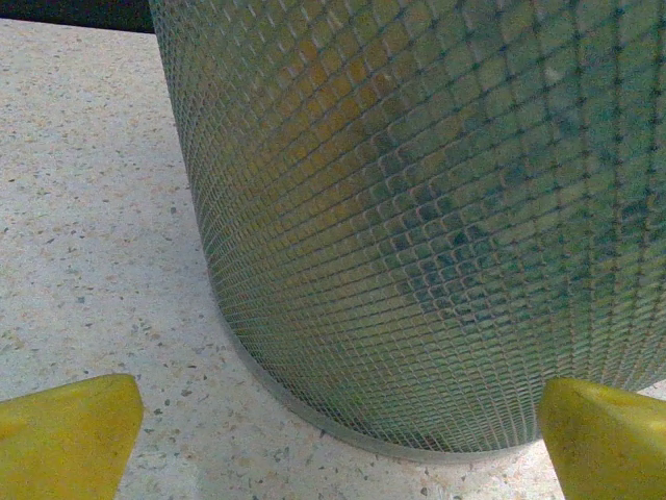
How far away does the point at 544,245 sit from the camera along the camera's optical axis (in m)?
0.075

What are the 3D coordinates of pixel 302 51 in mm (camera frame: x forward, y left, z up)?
(67, 5, 33)

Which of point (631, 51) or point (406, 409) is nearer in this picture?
point (631, 51)

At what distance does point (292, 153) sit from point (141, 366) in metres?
0.132

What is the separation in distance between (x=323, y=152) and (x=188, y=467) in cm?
13.0

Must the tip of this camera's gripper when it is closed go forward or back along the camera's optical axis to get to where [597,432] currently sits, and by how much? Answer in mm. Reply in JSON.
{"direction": "back", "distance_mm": 19}

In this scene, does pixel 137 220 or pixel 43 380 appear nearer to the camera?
pixel 43 380

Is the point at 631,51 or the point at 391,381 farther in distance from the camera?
the point at 391,381

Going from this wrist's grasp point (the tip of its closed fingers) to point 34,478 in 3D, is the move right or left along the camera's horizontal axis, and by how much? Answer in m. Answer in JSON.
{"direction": "left", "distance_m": 0.048}

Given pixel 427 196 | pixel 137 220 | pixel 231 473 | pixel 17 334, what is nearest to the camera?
pixel 427 196

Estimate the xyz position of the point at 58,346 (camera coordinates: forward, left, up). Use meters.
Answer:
(0.169, 0.116, -0.041)

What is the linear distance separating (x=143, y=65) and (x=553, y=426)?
1.252 feet

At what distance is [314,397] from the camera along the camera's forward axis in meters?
0.150

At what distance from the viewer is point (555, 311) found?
0.089 metres

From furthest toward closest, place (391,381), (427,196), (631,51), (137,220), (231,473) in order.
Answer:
1. (137,220)
2. (231,473)
3. (391,381)
4. (427,196)
5. (631,51)

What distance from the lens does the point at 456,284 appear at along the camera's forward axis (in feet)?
0.284

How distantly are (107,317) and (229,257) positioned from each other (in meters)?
0.087

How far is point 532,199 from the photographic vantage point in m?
0.069

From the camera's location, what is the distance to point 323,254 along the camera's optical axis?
0.096 meters

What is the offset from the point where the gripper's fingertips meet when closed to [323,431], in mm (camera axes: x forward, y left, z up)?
(68, 5, -39)

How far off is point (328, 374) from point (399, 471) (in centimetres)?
5.7

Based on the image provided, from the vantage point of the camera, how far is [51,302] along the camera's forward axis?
182 millimetres

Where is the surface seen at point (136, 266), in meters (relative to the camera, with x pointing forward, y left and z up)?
(0.202, 0.098, -0.008)

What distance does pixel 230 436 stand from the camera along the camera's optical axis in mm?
155

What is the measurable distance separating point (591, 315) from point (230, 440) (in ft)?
0.430

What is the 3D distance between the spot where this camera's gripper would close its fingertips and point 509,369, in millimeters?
47

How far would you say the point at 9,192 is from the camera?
22.3 cm
